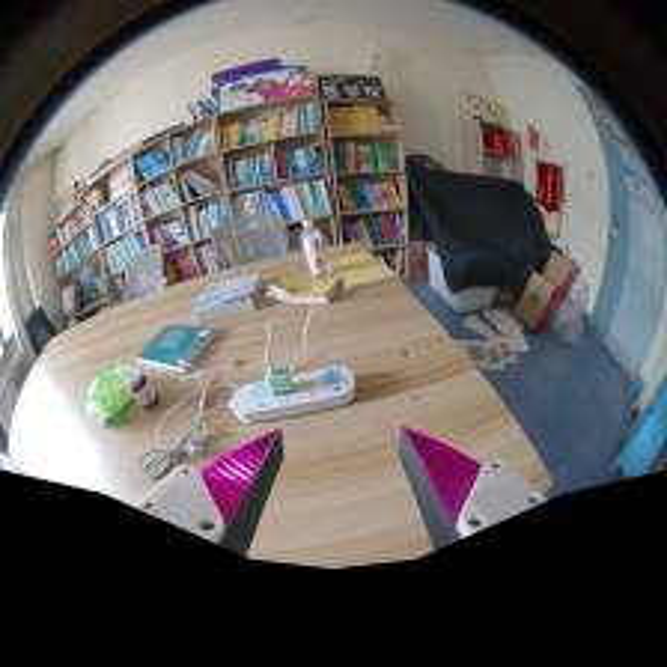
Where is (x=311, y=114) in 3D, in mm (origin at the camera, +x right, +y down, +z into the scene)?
(-176, -1682, 1457)

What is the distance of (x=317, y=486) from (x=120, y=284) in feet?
8.723

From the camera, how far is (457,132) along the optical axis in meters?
1.792

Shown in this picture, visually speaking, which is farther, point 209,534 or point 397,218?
point 397,218

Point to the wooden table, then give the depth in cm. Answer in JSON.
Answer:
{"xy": [358, 448], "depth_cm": 37.7}

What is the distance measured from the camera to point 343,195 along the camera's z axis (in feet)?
6.290

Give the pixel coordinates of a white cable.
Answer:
(180, 451)

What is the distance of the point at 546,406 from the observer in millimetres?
1053

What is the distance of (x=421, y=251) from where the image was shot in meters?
2.173

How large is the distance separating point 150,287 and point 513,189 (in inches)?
137.73

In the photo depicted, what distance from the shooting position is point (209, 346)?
652 mm

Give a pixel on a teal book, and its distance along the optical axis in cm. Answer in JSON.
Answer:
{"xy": [180, 346], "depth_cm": 63.2}

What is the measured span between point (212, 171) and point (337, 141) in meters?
1.040

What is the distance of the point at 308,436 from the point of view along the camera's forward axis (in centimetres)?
40.6

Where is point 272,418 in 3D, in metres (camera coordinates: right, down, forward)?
(-0.109, 0.151, 0.436)

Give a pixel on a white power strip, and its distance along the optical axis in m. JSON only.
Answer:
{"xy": [290, 391], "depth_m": 0.448}

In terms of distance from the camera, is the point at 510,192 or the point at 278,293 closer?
the point at 278,293

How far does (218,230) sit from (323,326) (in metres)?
1.164

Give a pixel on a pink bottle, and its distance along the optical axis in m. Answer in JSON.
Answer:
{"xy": [314, 257], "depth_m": 0.825}

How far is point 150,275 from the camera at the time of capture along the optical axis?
5.727ft

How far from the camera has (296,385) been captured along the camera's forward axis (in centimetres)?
46.1

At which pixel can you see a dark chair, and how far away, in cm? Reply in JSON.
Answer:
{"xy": [463, 224], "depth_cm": 170.2}
